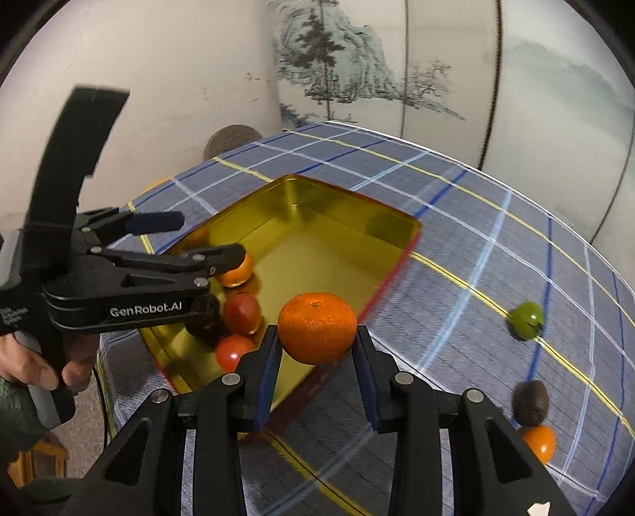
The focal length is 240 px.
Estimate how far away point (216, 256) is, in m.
0.143
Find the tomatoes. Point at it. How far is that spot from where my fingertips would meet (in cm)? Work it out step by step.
Where the fingertips would meet: at (317, 336), depth ≈ 12.9 cm
Tomatoes: at (240, 314), depth ≈ 18.1 cm
Forward = object depth − fingertip depth = 18.1 − 12.9 = 5.2 cm
Right of the fingertips ≈ -5.9 cm
Down from the fingertips ≈ -0.2 cm
Distance = √(forward² + right² + down²) = √(5.2² + (-5.9)² + (-0.2)²) = 7.9 cm
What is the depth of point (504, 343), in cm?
16.9
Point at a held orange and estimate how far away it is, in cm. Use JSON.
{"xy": [316, 328], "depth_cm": 10.2}
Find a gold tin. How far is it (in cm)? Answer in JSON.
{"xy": [349, 206], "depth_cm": 26.2}
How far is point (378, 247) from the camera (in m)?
0.258
